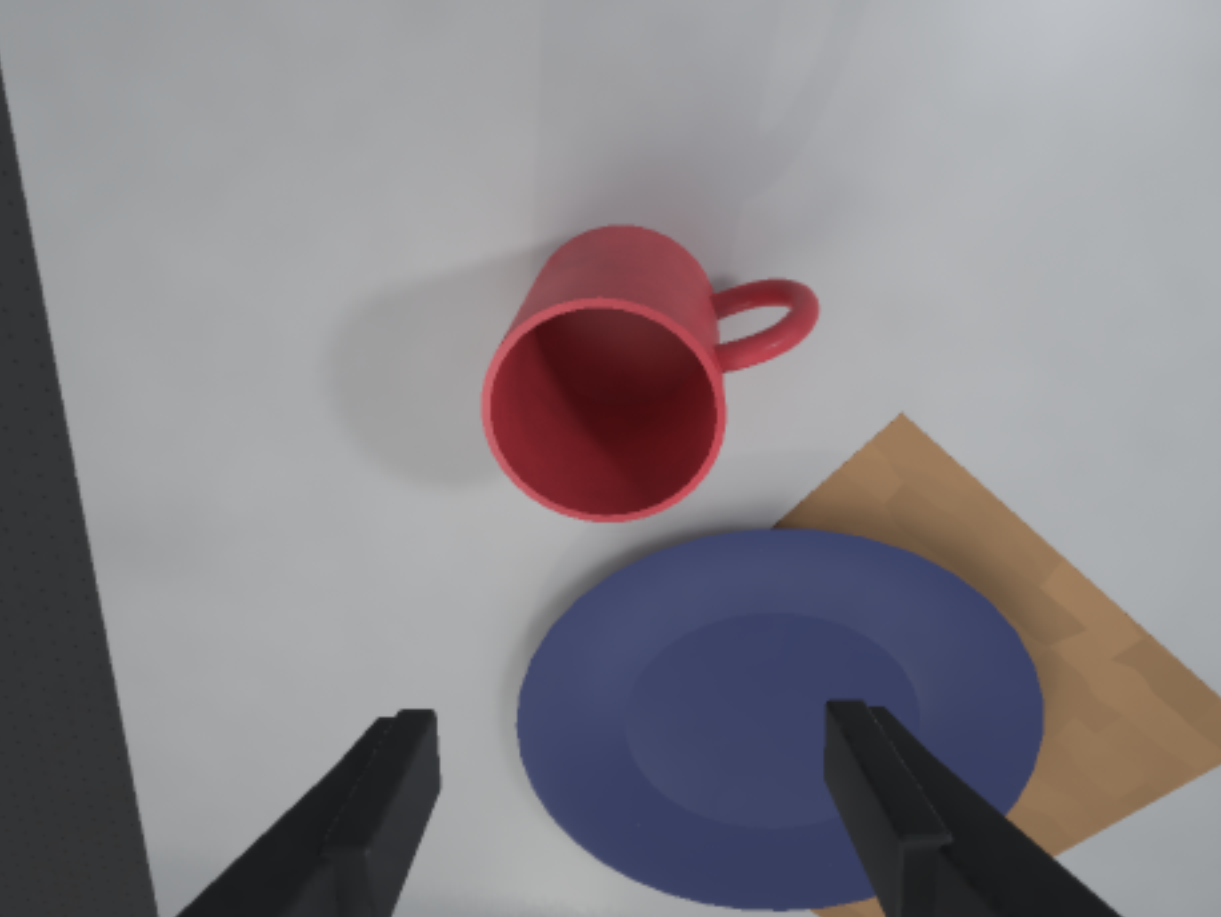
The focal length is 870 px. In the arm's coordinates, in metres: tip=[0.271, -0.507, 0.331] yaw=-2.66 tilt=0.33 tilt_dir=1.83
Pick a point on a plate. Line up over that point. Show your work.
Plate: at (734, 697)
Where the gripper would land: (665, 302)
Error right in the picture ≈ 0.036 m
Error up in the picture ≈ -0.213 m
Picture right, in the arm's axes = (cos(yaw), sin(yaw)) = (cos(-2.66), sin(-2.66)) = (-0.886, -0.463)
Picture up, in the arm's axes = (-sin(yaw), cos(yaw)) = (0.463, -0.886)
Move = error right × picture right + error up × picture up = 0.036 × (-0.886, -0.463) + (-0.213) × (0.463, -0.886) = (-0.131, 0.172) m
Target = tip + move = (0.271, -0.507) + (-0.131, 0.172) = (0.140, -0.335) m
Length of the move = √((-0.131)² + 0.172²) = 0.216 m
Lined up before the move (within 0.02 m)? 0.216 ≥ 0.02, so no
